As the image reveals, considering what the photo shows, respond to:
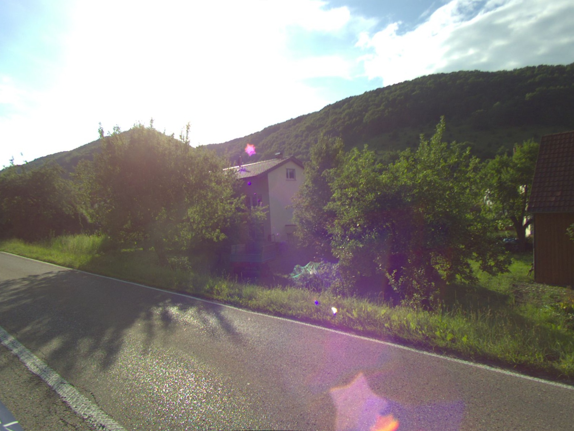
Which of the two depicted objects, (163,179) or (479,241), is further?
(163,179)

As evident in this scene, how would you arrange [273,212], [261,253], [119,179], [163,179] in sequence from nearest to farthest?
[119,179] < [163,179] < [261,253] < [273,212]

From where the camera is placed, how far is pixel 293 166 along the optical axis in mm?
36209

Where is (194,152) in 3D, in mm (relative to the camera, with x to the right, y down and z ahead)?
(-4210, -2782, 16062)

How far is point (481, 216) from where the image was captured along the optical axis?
8.32 m

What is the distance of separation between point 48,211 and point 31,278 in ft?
81.6

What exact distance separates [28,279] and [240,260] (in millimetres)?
10256

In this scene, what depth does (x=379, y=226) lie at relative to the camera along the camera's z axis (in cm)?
731

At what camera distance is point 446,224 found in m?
7.68

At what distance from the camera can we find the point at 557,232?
61.9ft

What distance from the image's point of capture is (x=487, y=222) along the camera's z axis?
26.7 ft

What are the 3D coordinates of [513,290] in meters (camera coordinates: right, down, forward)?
(10.42, 3.37, 17.23)

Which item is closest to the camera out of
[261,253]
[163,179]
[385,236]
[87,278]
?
[385,236]

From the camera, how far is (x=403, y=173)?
8338 millimetres

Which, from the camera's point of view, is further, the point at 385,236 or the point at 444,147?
the point at 444,147

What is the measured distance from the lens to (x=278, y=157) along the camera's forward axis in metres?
37.0

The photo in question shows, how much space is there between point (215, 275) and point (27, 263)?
8.36 meters

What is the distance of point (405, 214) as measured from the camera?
7.34 m

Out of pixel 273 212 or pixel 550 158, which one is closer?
pixel 550 158

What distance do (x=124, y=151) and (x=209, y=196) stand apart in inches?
163

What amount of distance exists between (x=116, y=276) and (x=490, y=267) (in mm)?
8966

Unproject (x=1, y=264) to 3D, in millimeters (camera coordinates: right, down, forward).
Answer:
(-9874, 1650, 11825)

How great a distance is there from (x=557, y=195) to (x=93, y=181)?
21739mm
